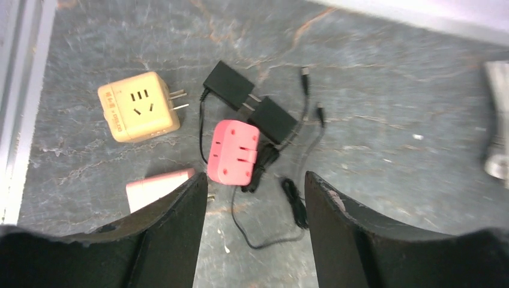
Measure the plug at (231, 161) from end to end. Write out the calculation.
Actual size ≈ 6.5 cm
Edge pixels: (227, 184), (239, 121)
Apparent size = √((239 - 227)² + (184 - 121)²) = 64 px
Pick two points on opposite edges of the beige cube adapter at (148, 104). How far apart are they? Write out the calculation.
Actual size ≈ 9.1 cm
Edge pixels: (105, 117), (185, 94)
Apparent size = √((185 - 105)² + (117 - 94)²) = 83 px
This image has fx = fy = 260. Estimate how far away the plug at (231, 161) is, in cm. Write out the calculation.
Depth = focal length · actual size / apparent size = 260 · 6.5 / 64 = 26.4 cm
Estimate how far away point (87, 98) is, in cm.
29.2
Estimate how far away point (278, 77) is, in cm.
32.1
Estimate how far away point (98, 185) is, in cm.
29.2
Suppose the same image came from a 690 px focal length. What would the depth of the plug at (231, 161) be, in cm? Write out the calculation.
Depth = focal length · actual size / apparent size = 690 · 6.5 / 64 = 70.1 cm
